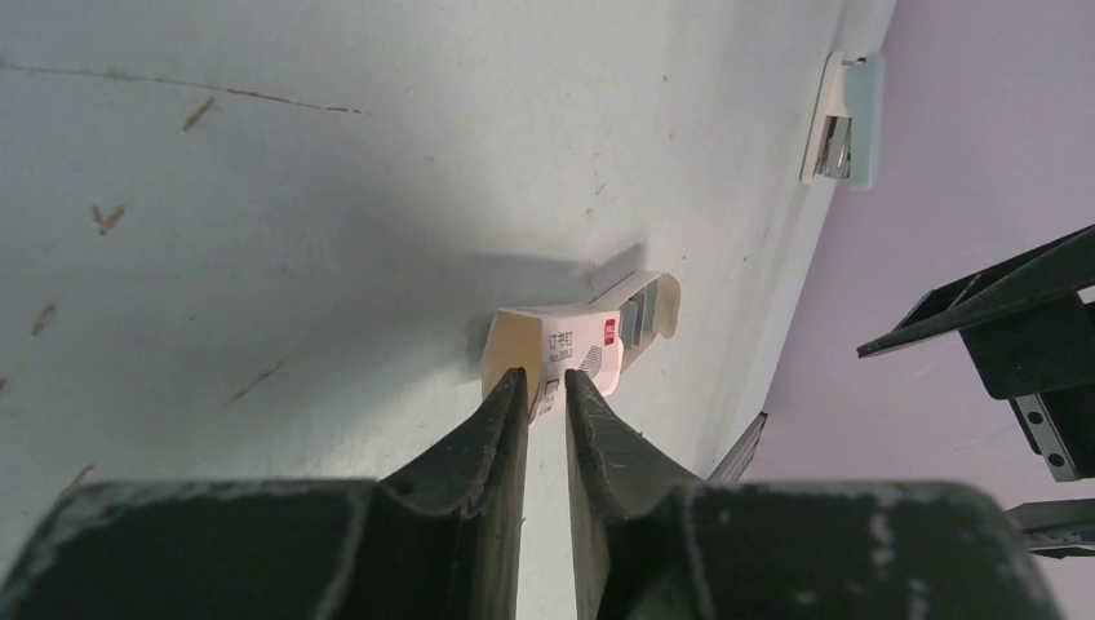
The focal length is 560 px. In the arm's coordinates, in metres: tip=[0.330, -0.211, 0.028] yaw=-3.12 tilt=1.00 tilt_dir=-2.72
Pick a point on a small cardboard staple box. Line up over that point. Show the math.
Small cardboard staple box: at (590, 336)
Going straight down, the gripper lands at: (481, 351)
Gap right in the image ≈ 0.024 m
Gap up in the image ≈ -0.001 m
Image right, in the arm's axes = (cos(yaw), sin(yaw)) = (cos(-3.12), sin(-3.12)) = (-1.000, -0.022)
Image up, in the arm's axes = (-sin(yaw), cos(yaw)) = (0.022, -1.000)
Move = gap right × image right + gap up × image up = 0.024 × (-1.000, -0.022) + (-0.001) × (0.022, -1.000) = (-0.024, 0.000) m
Target = tip + move = (0.330, -0.211) + (-0.024, 0.000) = (0.306, -0.211) m
Length of the move = √((-0.024)² + 0.000²) = 0.024 m
Lined up before moving (within 0.02 m)? 0.024 ≥ 0.02, so no
